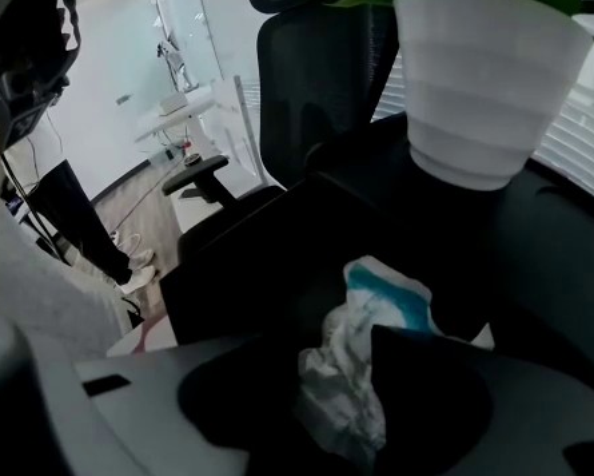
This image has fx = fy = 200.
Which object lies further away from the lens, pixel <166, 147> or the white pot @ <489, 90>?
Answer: pixel <166, 147>
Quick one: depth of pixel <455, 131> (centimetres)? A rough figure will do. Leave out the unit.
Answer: 7
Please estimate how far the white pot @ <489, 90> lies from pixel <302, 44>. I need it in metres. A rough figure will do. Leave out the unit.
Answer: 0.48
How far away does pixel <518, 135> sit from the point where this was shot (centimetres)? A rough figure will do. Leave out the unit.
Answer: 5
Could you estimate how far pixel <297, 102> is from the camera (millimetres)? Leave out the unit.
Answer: 438
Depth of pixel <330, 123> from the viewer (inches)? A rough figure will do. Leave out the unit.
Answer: 15
